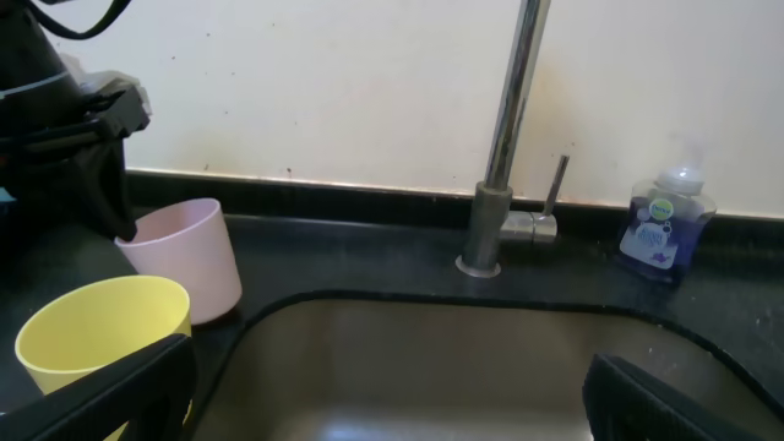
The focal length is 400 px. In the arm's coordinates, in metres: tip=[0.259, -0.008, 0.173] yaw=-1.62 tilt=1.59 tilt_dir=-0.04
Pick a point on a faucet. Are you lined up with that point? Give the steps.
Faucet: at (496, 224)
Spot straight below the gripper: below the image
Error right in the image: about 0.103 m
Error up in the image: about 0.285 m
Image right, in the arm's axes = (cos(yaw), sin(yaw)) = (cos(-1.62), sin(-1.62)) = (-0.049, -0.999)
Image up, in the arm's axes = (-sin(yaw), cos(yaw)) = (0.999, -0.049)
Move = error right * image right + error up * image up = 0.103 * (-0.049, -0.999) + 0.285 * (0.999, -0.049) = (0.280, -0.117) m
Goal = tip + move = (0.259, -0.008) + (0.280, -0.117) = (0.539, -0.125) m
Length of the move = sqrt(0.280^2 + (-0.117)^2) = 0.303 m
Lined up (within 0.02 m)? 0.303 >= 0.02, so no
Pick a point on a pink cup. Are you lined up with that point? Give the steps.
Pink cup: at (178, 250)
Spot straight below the gripper: below the image
Error right in the image: about -0.152 m
Error up in the image: about 0.171 m
Image right, in the arm's axes = (cos(yaw), sin(yaw)) = (cos(-1.62), sin(-1.62)) = (-0.049, -0.999)
Image up, in the arm's axes = (-sin(yaw), cos(yaw)) = (0.999, -0.049)
Move = error right * image right + error up * image up = -0.152 * (-0.049, -0.999) + 0.171 * (0.999, -0.049) = (0.178, 0.143) m
Goal = tip + move = (0.259, -0.008) + (0.178, 0.143) = (0.437, 0.135) m
Length of the move = sqrt(0.178^2 + 0.143^2) = 0.228 m
Lined up (within 0.02 m)? 0.228 >= 0.02, so no
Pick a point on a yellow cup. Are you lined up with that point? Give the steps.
Yellow cup: at (124, 311)
Spot straight below the gripper: below the image
Error right in the image: about -0.168 m
Error up in the image: about 0.125 m
Image right, in the arm's axes = (cos(yaw), sin(yaw)) = (cos(-1.62), sin(-1.62)) = (-0.049, -0.999)
Image up, in the arm's axes = (-sin(yaw), cos(yaw)) = (0.999, -0.049)
Move = error right * image right + error up * image up = -0.168 * (-0.049, -0.999) + 0.125 * (0.999, -0.049) = (0.133, 0.162) m
Goal = tip + move = (0.259, -0.008) + (0.133, 0.162) = (0.392, 0.154) m
Length of the move = sqrt(0.133^2 + 0.162^2) = 0.210 m
Lined up (within 0.02 m)? 0.210 >= 0.02, so no
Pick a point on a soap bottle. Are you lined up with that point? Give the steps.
Soap bottle: at (670, 208)
Spot straight below the gripper: below the image
Error right in the image: about 0.293 m
Error up in the image: about 0.318 m
Image right, in the arm's axes = (cos(yaw), sin(yaw)) = (cos(-1.62), sin(-1.62)) = (-0.049, -0.999)
Image up, in the arm's axes = (-sin(yaw), cos(yaw)) = (0.999, -0.049)
Move = error right * image right + error up * image up = 0.293 * (-0.049, -0.999) + 0.318 * (0.999, -0.049) = (0.303, -0.308) m
Goal = tip + move = (0.259, -0.008) + (0.303, -0.308) = (0.562, -0.316) m
Length of the move = sqrt(0.303^2 + (-0.308)^2) = 0.432 m
Lined up (within 0.02 m)? 0.432 >= 0.02, so no
